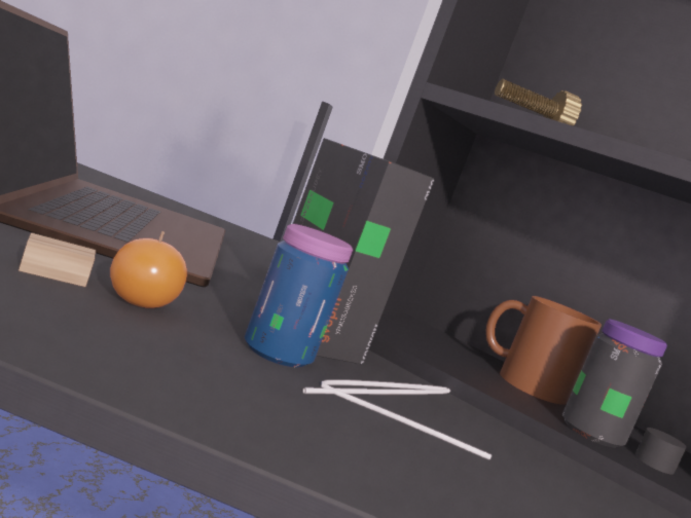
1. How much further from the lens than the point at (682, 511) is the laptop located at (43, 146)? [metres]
0.302 metres
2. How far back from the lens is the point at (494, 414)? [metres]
0.677 metres
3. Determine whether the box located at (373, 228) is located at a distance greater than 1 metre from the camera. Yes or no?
no
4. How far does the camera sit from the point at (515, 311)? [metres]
0.858 metres
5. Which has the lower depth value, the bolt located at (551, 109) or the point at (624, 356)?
the point at (624, 356)
